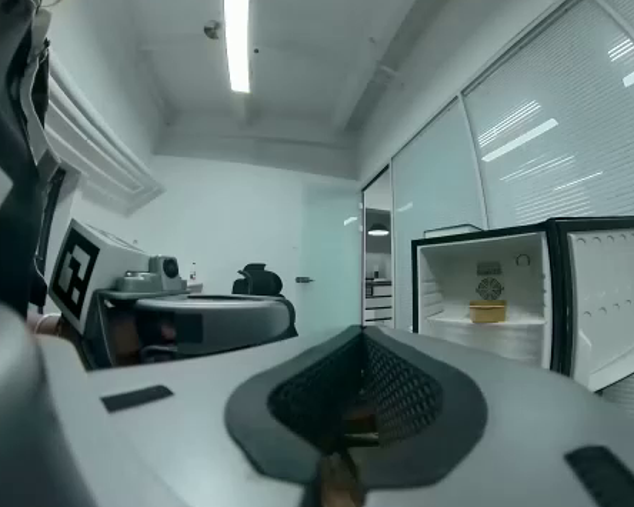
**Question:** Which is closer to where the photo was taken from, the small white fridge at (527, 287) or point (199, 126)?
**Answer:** the small white fridge at (527, 287)

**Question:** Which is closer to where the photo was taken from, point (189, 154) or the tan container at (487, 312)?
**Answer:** the tan container at (487, 312)

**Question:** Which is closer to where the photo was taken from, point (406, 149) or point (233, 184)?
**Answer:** point (406, 149)

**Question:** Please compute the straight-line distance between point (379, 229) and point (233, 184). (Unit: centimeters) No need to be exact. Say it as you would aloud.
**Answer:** one hundred ninety-nine centimetres

